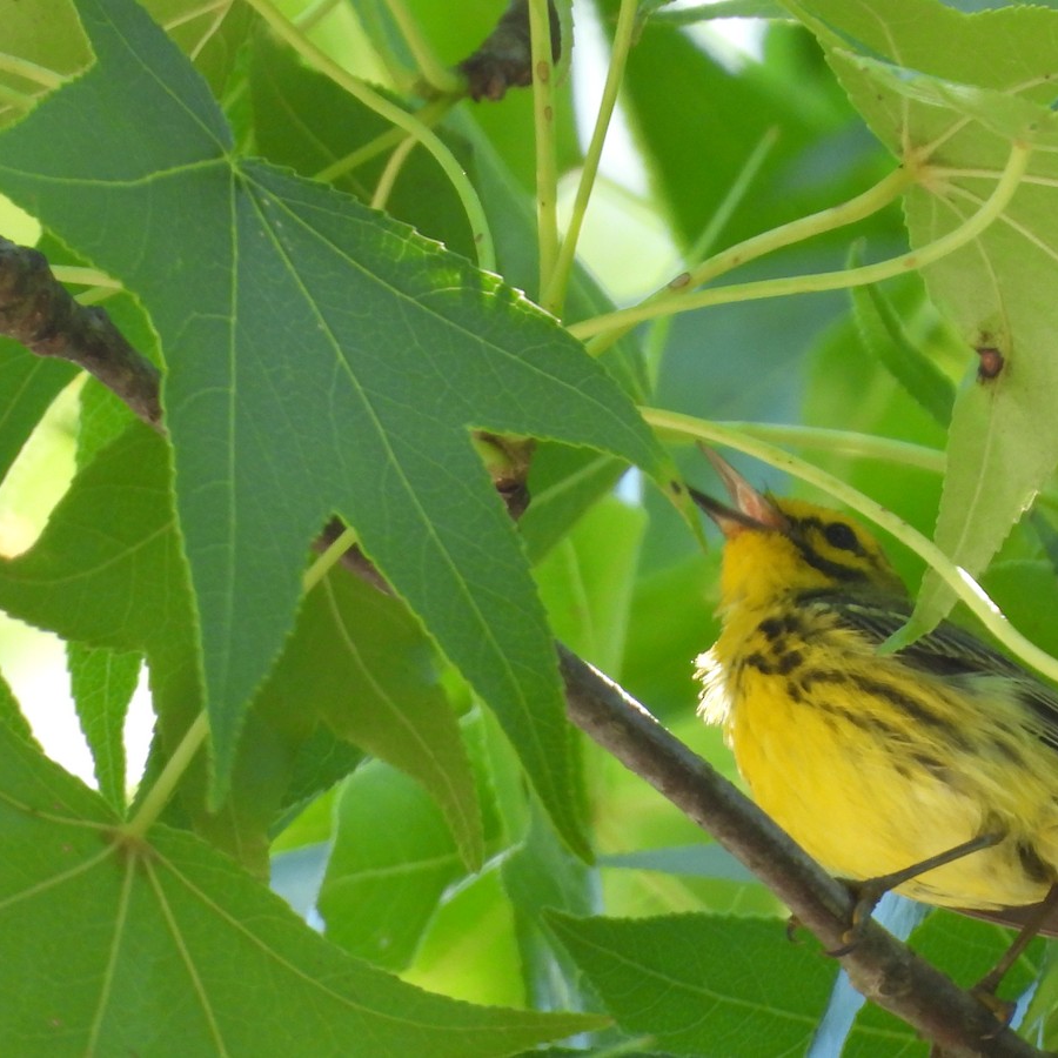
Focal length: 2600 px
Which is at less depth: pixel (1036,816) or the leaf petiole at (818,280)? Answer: the leaf petiole at (818,280)
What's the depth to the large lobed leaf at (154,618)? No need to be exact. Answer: about 0.36 m
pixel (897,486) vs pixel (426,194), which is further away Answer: pixel (897,486)
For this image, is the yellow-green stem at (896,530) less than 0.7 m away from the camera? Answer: yes
